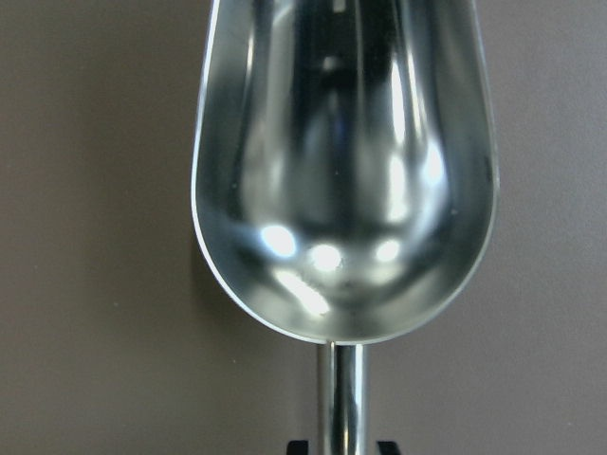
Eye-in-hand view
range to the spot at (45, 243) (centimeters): 18.8
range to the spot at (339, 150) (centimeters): 15.4
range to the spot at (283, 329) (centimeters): 15.4
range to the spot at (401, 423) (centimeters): 19.4
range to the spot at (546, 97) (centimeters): 18.4
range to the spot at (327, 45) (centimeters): 15.5
